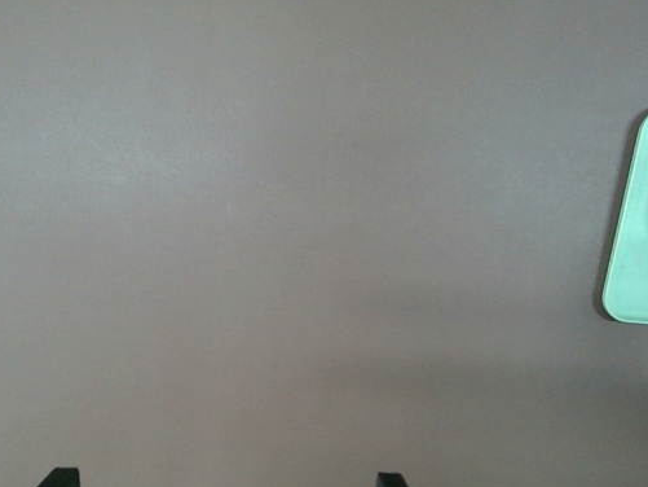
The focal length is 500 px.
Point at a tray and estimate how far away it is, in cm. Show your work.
Position in the image: (638, 228)
Edges: (635, 143), (635, 323)
Size in pixels = 323 − 143 = 180 px
Real size ≈ 22.5 cm
Depth = focal length × real size ÷ size in pixels = 500 × 22.5 ÷ 180 = 62.5 cm
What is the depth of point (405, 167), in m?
0.624
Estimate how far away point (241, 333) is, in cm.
67.1
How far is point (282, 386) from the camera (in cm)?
68.3
